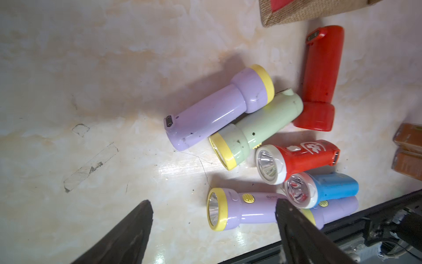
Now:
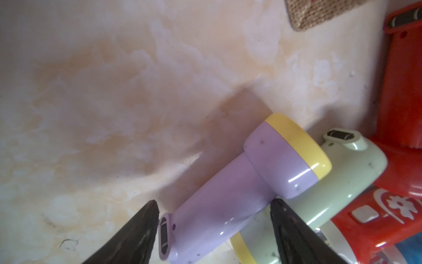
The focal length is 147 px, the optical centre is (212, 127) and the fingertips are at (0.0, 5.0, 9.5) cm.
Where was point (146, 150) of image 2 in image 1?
[166, 68]
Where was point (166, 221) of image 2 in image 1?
[171, 116]
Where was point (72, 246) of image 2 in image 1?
[82, 132]
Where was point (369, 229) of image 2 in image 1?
[294, 154]
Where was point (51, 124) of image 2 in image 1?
[111, 28]
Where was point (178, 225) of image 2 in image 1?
[180, 117]
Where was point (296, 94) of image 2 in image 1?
[261, 63]
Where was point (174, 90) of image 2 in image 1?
[194, 35]
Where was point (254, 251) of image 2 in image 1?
[226, 138]
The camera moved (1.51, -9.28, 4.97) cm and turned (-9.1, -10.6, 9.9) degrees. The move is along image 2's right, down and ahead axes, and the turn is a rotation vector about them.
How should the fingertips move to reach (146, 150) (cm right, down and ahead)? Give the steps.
Same point in image 1: (166, 68)
Lens distortion: small
Without the rotation = (166, 68) rotated by (9.1, 10.6, -9.9) degrees = (181, 50)
Parallax in y = 50 - 150 = -100 px
Pixels from centre = 50 - 127 = -77 px
Depth = (focal length * move down - pixels from centre * move ahead) / parallax = (147 * (-9.28) - (-77) * 4.97) / (-100) = (-1364.16 - (-382.69)) / (-100) = -981.47 / (-100) = 9.8 cm
Right of the camera = (x - centre x) * depth / focal length = (146 - 212) * 9.8 / 147 = -4.4 cm
Down from the camera = (y - centre y) * depth / focal length = (150 - 127) * 9.8 / 147 = 1.5 cm
From the fingertips = (right, down, depth) - fingertips = (-4.4, 1.5, 9.8) - (0.0, 5.0, 9.5) = (-4.4, -3.5, 0.3) cm
Would closing now pinch that exact spot? no
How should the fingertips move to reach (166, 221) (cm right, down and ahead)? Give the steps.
Same point in image 1: (171, 116)
Lens distortion: small
Without the rotation = (171, 116) rotated by (9.1, 10.6, -9.9) degrees = (195, 98)
Parallax in y = 98 - 221 = -123 px
Pixels from centre = 98 - 127 = -29 px
Depth = (focal length * move down - pixels from centre * move ahead) / parallax = (147 * (-9.28) - (-29) * 4.97) / (-123) = (-1364.16 - (-144.13)) / (-123) = -1220.03 / (-123) = 9.9 cm
Right of the camera: about -3.1 cm
Down from the camera: about 5.9 cm
From the fingertips = (right, down, depth) - fingertips = (-3.1, 5.9, 9.9) - (0.0, 5.0, 9.5) = (-3.1, 0.9, 0.4) cm
Would closing now pinch that exact spot? maybe
